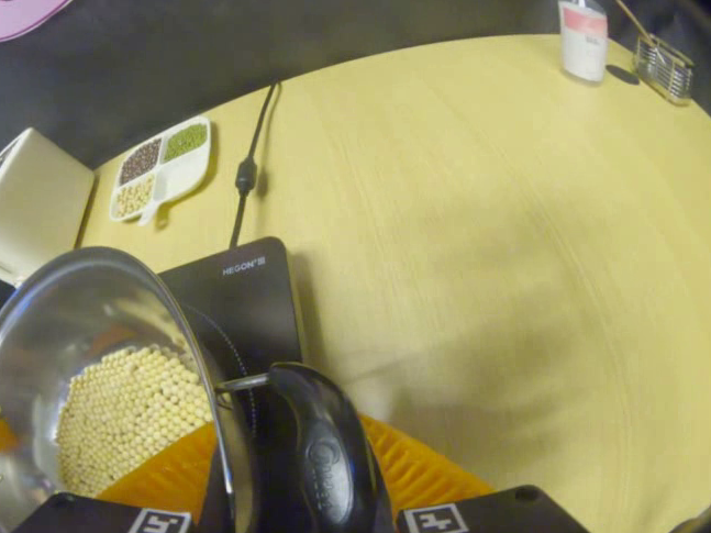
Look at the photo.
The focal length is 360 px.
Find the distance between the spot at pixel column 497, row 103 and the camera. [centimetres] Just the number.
33.1
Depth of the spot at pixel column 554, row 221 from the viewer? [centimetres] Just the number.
26.2
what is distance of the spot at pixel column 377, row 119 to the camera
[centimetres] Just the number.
35.3
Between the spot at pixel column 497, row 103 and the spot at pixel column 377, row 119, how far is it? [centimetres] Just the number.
13.9
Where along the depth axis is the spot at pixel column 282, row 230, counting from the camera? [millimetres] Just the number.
313
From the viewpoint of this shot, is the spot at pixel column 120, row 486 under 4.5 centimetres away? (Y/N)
N
